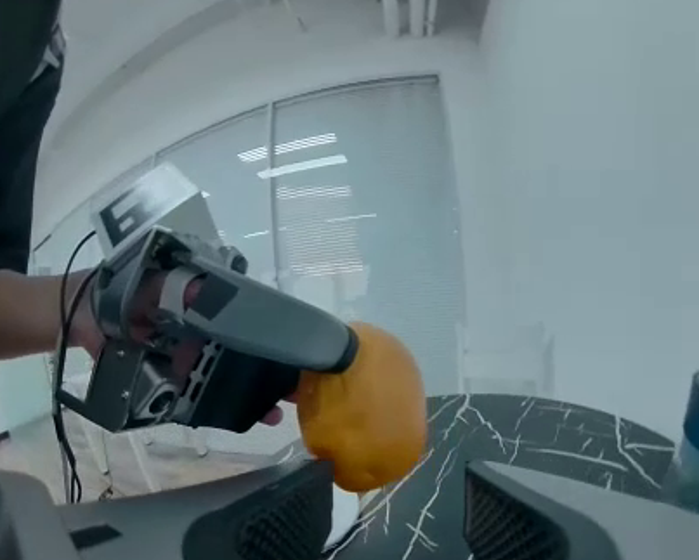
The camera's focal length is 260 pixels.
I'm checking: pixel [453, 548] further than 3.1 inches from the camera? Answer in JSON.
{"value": true}

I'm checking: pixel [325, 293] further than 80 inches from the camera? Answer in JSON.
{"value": false}

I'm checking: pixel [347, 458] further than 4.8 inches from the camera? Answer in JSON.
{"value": false}

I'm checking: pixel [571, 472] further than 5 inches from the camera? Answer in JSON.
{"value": true}

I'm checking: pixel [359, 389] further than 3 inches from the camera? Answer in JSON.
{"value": true}

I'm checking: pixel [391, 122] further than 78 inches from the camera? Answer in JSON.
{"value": false}

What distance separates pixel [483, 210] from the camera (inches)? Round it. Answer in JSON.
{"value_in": 52}

